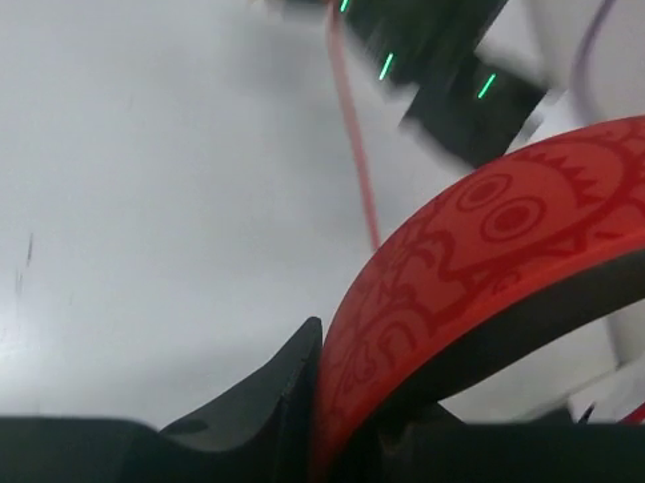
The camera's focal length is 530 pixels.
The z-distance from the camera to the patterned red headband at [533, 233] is 0.063 metres.
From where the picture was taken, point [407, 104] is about 0.670 metres away.
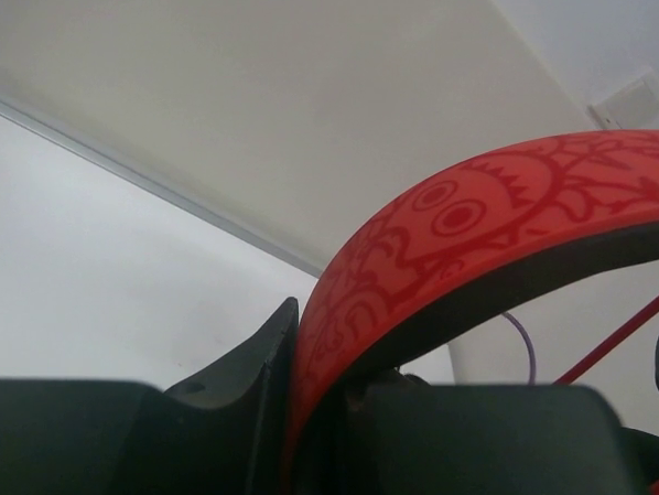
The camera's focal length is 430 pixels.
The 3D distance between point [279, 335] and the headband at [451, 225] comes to 0.049 metres.
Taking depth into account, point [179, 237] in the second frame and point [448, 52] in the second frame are 0.494 metres apart.
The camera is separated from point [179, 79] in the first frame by 0.520 metres.
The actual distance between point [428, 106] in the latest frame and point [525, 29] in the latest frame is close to 0.150 metres.
